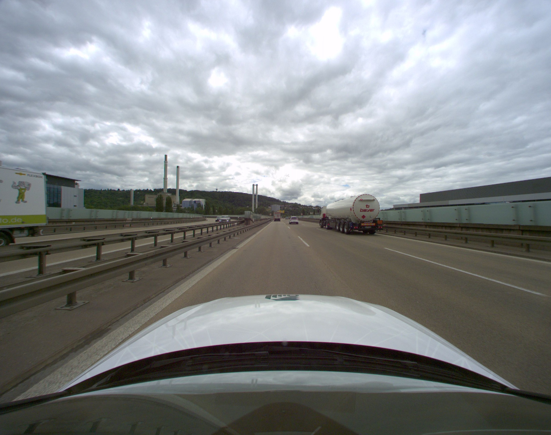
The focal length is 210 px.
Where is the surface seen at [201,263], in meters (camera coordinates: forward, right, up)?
(6.61, -2.50, -1.49)

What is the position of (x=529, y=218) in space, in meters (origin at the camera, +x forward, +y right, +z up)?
(8.98, 10.91, -0.09)

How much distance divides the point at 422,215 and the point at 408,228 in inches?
62.1

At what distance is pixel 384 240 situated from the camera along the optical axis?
41.9 ft

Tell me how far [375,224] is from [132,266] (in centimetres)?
1563

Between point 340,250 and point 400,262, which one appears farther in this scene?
point 340,250

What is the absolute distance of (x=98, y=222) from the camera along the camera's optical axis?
2268 cm

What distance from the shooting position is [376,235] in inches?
666

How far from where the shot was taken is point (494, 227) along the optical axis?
1045 cm

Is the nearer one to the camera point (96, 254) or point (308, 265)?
point (308, 265)

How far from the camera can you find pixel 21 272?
4.59 m

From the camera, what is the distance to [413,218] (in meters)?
16.7

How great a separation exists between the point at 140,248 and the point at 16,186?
6.04 metres

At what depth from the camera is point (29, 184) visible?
354 inches

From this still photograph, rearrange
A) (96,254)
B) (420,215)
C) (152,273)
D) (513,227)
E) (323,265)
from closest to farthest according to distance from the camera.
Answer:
(152,273) < (323,265) < (96,254) < (513,227) < (420,215)

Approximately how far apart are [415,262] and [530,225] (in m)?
6.86

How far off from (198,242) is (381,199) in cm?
1419

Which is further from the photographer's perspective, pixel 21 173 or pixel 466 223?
pixel 466 223

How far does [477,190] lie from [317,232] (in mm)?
86973

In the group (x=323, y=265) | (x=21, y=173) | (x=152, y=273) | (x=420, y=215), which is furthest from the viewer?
(x=420, y=215)

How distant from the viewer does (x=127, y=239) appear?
7.16 m

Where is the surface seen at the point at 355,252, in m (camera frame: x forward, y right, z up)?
(8.59, 3.19, -1.50)

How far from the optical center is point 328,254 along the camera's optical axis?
27.3 ft
